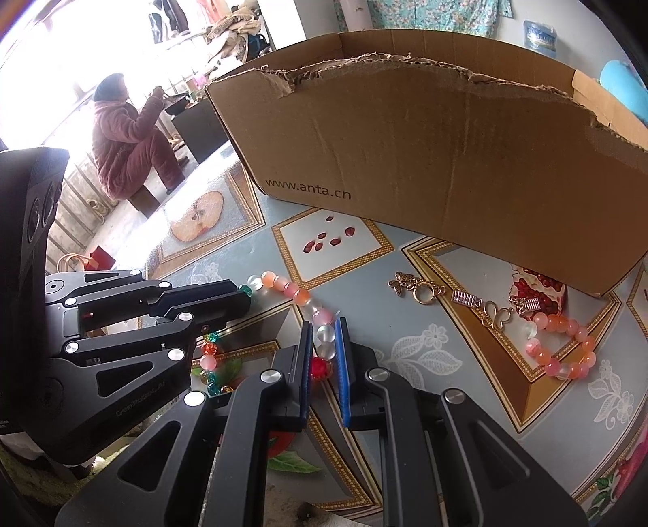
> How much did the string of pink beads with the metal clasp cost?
The photo doesn't show what it cost, so I can't tell.
> Find the real distance, not the image one, between the red coat at (126, 134) and pixel (253, 292). Report lengths in cm.
Roughly 133 cm
> depth from camera for the red coat at (126, 134)
Report lengths in cm.
Roughly 83 cm
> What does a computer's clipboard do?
Temporarily holds copied or cut data
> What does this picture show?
It shows black gripper jaws over a patterned tabletop with beaded strings and an open cardboard box, while a person sits in the background.
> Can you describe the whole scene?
Black gripper arms reach over a table covered with a grey patterned cloth, where beaded strings and a small red patterned item lie near a cardboard box with a torn edge. Behind the table, a person in dark red clothes and a dark hat sits on a low stool by a railing in bright light. Some clothing and other household things are visible at the back.
> How far is pixel (451, 329) from where the picture was taken, in cm?
Roughly 12 cm
> Quick one: pixel (191, 165) nearer the lens than pixel (297, 102)? Return a boolean.
False
